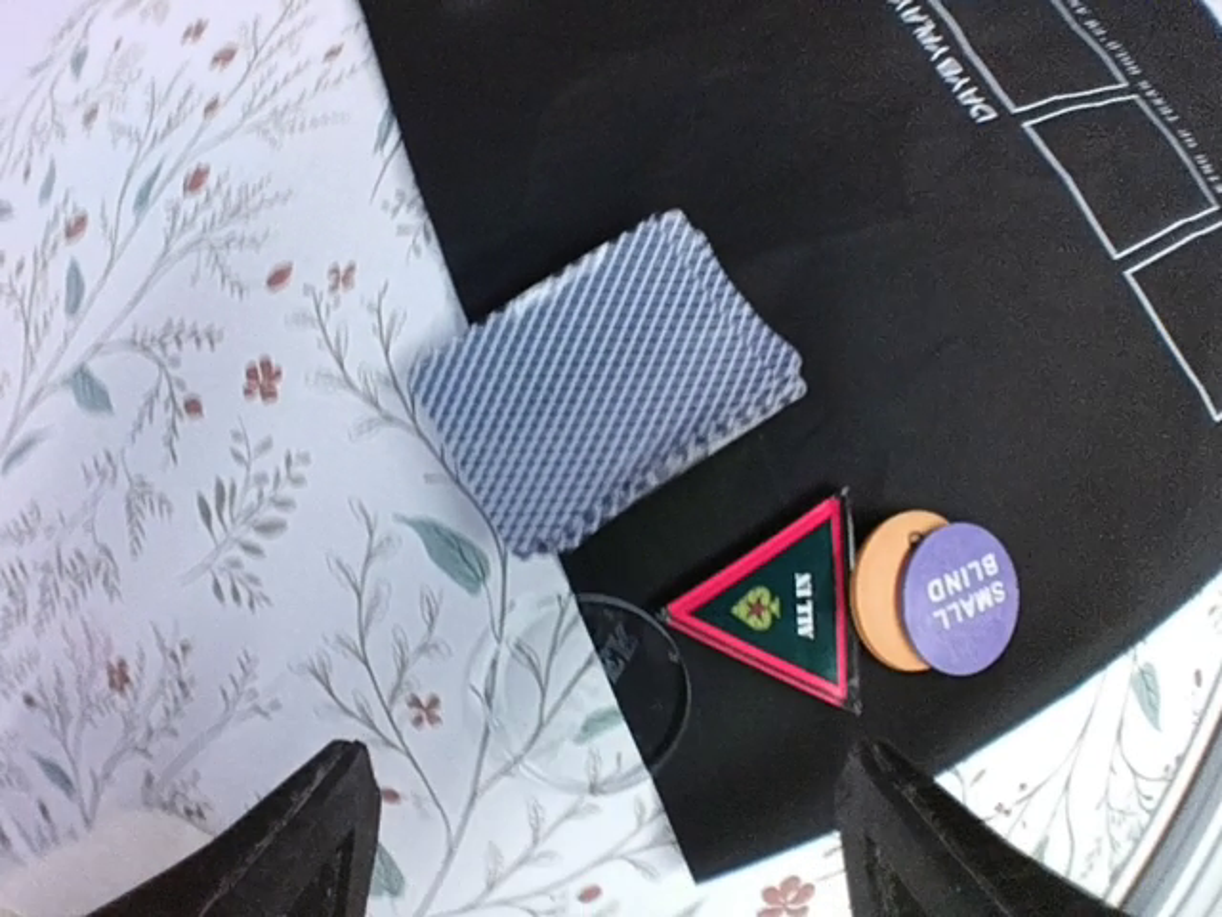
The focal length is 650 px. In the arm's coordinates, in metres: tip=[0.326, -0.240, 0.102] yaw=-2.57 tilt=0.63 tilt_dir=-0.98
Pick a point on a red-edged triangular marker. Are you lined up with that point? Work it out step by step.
Red-edged triangular marker: pixel (774, 616)
Spot straight below the gripper: (612, 684)
Error right in the image ≈ 0.047 m
Error up in the image ≈ 0.020 m
Image right, in the arm's axes = (cos(yaw), sin(yaw)) = (cos(-2.57), sin(-2.57)) = (-0.841, -0.541)
Image up, in the arm's axes = (-sin(yaw), cos(yaw)) = (0.541, -0.841)
Move = error right * image right + error up * image up = 0.047 * (-0.841, -0.541) + 0.020 * (0.541, -0.841) = (-0.029, -0.042) m
Target = tip + move = (0.326, -0.240) + (-0.029, -0.042) = (0.297, -0.282) m
Length of the move = sqrt((-0.029)^2 + (-0.042)^2) = 0.051 m
Lined up (within 0.02 m)? 0.051 >= 0.02, so no
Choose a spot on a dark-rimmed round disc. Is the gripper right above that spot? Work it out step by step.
Dark-rimmed round disc: pixel (640, 673)
Spot straight below the gripper: (612, 684)
Error right in the image ≈ 0.008 m
Error up in the image ≈ 0.003 m
Image right, in the arm's axes = (cos(yaw), sin(yaw)) = (cos(-2.57), sin(-2.57)) = (-0.841, -0.541)
Image up, in the arm's axes = (-sin(yaw), cos(yaw)) = (0.541, -0.841)
Move = error right * image right + error up * image up = 0.008 * (-0.841, -0.541) + 0.003 * (0.541, -0.841) = (-0.005, -0.007) m
Target = tip + move = (0.326, -0.240) + (-0.005, -0.007) = (0.321, -0.247) m
Length of the move = sqrt((-0.005)^2 + (-0.007)^2) = 0.009 m
Lined up (within 0.02 m)? 0.009 < 0.02, so yes
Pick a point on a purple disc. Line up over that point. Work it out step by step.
Purple disc: pixel (959, 598)
Spot straight below the gripper: (612, 684)
Error right in the image ≈ 0.105 m
Error up in the image ≈ 0.021 m
Image right, in the arm's axes = (cos(yaw), sin(yaw)) = (cos(-2.57), sin(-2.57)) = (-0.841, -0.541)
Image up, in the arm's axes = (-sin(yaw), cos(yaw)) = (0.541, -0.841)
Move = error right * image right + error up * image up = 0.105 * (-0.841, -0.541) + 0.021 * (0.541, -0.841) = (-0.077, -0.074) m
Target = tip + move = (0.326, -0.240) + (-0.077, -0.074) = (0.249, -0.314) m
Length of the move = sqrt((-0.077)^2 + (-0.074)^2) = 0.107 m
Lined up before the move (within 0.02 m)? 0.107 >= 0.02, so no
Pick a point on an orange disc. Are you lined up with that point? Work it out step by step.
Orange disc: pixel (877, 589)
Spot straight below the gripper: (612, 684)
Error right in the image ≈ 0.078 m
Error up in the image ≈ 0.026 m
Image right, in the arm's axes = (cos(yaw), sin(yaw)) = (cos(-2.57), sin(-2.57)) = (-0.841, -0.541)
Image up, in the arm's axes = (-sin(yaw), cos(yaw)) = (0.541, -0.841)
Move = error right * image right + error up * image up = 0.078 * (-0.841, -0.541) + 0.026 * (0.541, -0.841) = (-0.052, -0.064) m
Target = tip + move = (0.326, -0.240) + (-0.052, -0.064) = (0.274, -0.304) m
Length of the move = sqrt((-0.052)^2 + (-0.064)^2) = 0.082 m
Lined up (within 0.02 m)? 0.082 >= 0.02, so no
